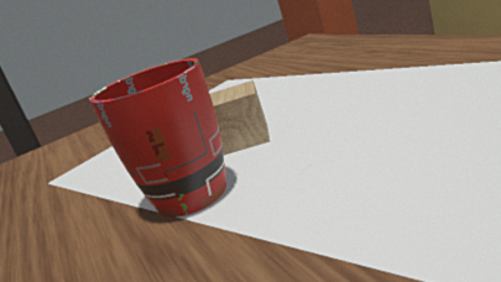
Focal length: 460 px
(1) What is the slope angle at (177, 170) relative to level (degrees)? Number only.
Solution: 81
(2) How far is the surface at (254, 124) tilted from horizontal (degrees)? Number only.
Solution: 90
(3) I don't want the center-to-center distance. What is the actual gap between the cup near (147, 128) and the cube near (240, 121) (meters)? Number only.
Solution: 0.026
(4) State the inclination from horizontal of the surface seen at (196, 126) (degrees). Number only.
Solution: 86
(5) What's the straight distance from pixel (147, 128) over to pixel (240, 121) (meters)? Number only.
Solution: 0.113
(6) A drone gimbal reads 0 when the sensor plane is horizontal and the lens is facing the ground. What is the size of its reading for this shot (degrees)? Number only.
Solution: 69
